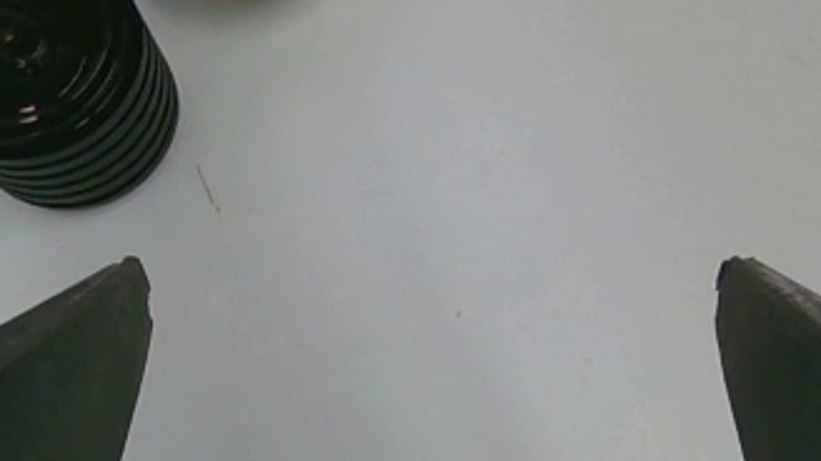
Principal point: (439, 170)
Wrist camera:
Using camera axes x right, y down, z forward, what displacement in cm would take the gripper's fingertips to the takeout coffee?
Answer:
(-15.4, -5.8, 21.6)
